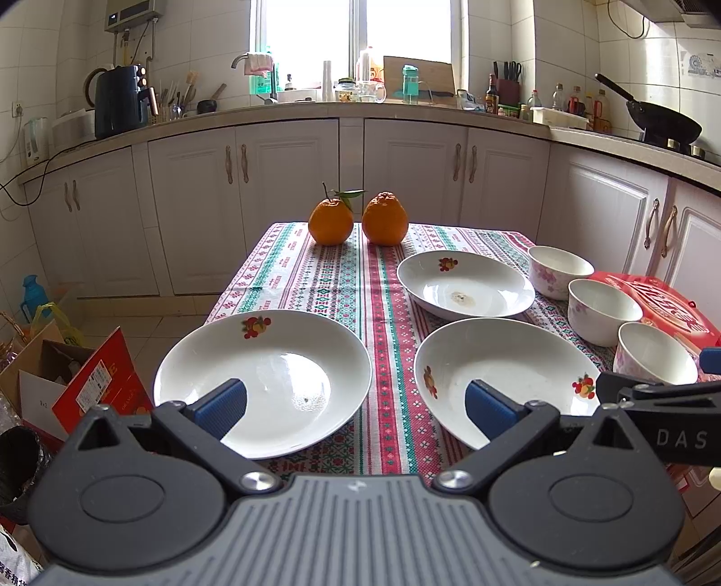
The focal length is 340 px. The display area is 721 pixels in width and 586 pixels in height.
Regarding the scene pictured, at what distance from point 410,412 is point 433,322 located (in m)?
0.142

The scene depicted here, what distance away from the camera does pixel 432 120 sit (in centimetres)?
101.4

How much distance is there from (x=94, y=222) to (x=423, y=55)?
1.775 meters

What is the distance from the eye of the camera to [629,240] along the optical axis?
2.377ft

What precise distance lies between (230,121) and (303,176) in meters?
0.337

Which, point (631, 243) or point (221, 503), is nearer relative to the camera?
point (221, 503)

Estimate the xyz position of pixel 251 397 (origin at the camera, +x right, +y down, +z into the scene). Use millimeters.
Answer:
(-89, 80, 267)

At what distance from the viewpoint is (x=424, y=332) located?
35.7 centimetres

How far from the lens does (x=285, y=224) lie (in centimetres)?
67.8

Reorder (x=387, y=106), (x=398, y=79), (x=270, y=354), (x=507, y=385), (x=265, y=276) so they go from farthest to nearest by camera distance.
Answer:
(x=398, y=79) → (x=387, y=106) → (x=265, y=276) → (x=270, y=354) → (x=507, y=385)

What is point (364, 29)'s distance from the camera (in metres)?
1.279

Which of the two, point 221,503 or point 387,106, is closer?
point 221,503

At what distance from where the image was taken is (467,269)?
47.2cm

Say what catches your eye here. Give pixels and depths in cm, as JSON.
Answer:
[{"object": "near-middle plate", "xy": [505, 374], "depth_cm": 29.1}]

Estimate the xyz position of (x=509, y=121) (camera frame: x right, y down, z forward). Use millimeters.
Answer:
(555, -660, 1002)

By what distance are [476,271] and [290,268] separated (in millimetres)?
276

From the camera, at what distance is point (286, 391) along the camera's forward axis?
275 millimetres

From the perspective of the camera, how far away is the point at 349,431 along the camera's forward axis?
9.63 inches
